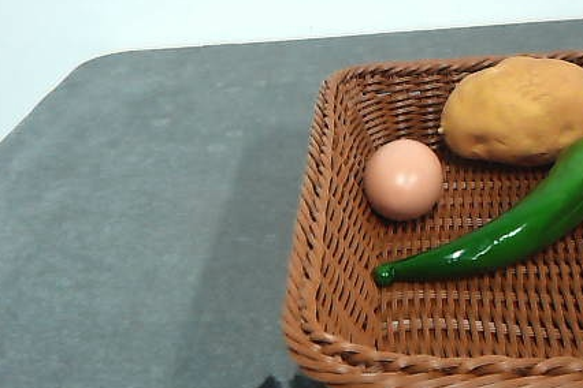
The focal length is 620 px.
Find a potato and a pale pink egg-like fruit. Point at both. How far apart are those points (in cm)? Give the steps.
Potato: pixel (516, 111), depth ≈ 35.5 cm
Pale pink egg-like fruit: pixel (404, 170), depth ≈ 33.3 cm
Gap in the image plane ≈ 7.7 cm
Depth gap = 35.5 - 33.3 = 2.2 cm
Distance = √(gap in the image plane² + depth gap²) = √(7.7² + 2.2²) = 8.0 cm
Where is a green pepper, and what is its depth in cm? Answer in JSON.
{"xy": [578, 182], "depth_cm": 32.1}
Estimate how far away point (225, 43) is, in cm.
71.1
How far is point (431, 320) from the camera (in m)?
0.288
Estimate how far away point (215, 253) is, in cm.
36.7
